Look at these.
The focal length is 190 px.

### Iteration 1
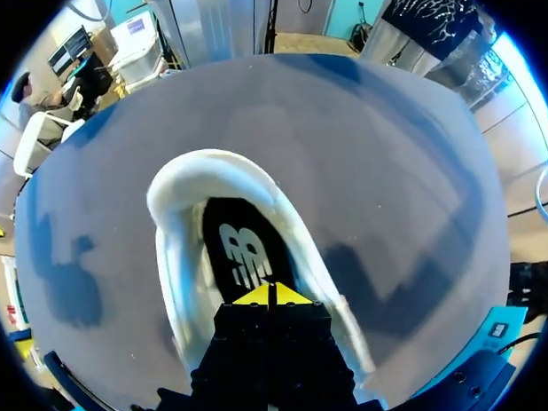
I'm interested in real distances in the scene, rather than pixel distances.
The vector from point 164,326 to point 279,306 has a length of 15.7 cm.
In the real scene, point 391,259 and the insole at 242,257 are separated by 16.6 cm, point to point.

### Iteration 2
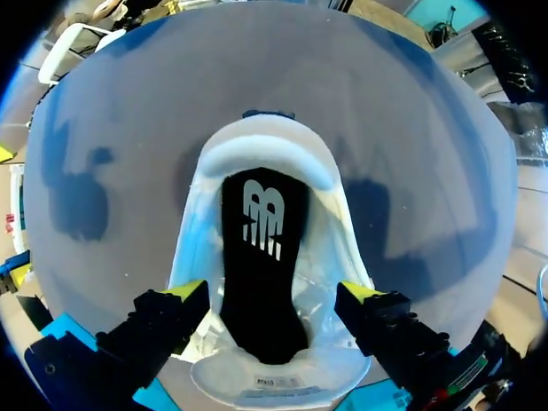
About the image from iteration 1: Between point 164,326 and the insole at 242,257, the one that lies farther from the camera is point 164,326.

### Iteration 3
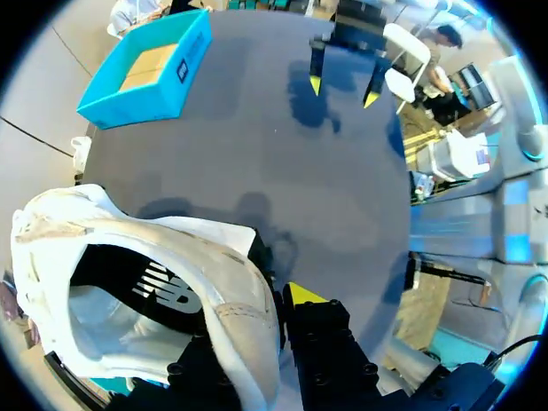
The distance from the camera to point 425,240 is 60.8 cm.
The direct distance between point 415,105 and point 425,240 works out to 182.9 cm.
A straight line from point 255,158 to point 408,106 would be 209.9 cm long.
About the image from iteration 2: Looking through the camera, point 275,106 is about 16.4 cm away.
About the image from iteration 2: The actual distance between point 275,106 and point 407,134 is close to 15.5 cm.
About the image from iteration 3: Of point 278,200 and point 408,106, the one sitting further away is point 408,106.
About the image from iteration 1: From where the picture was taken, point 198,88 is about 21.1 cm away.
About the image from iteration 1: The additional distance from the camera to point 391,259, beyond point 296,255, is 8.6 cm.
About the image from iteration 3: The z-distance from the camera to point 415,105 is 145.5 cm.
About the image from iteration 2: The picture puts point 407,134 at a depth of 16.7 cm.
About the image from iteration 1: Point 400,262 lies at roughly 17.4 cm from the camera.
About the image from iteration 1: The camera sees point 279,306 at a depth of 7.9 cm.
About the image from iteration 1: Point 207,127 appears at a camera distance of 19.6 cm.
